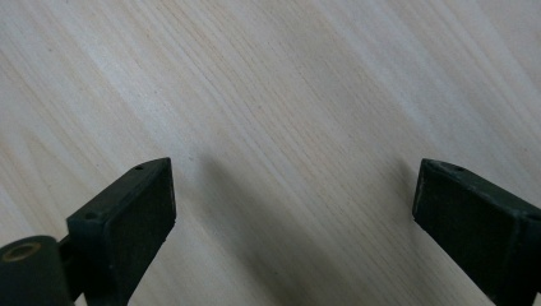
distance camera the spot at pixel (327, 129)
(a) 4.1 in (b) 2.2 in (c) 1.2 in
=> a
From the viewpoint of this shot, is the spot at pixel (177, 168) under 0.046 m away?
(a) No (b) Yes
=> a
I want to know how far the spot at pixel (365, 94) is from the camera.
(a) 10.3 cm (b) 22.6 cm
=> a
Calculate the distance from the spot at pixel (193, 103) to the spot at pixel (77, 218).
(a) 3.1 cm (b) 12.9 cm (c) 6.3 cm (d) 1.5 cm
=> c
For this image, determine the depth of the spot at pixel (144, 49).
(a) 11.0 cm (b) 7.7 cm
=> a
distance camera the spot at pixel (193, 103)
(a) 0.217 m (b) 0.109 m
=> b
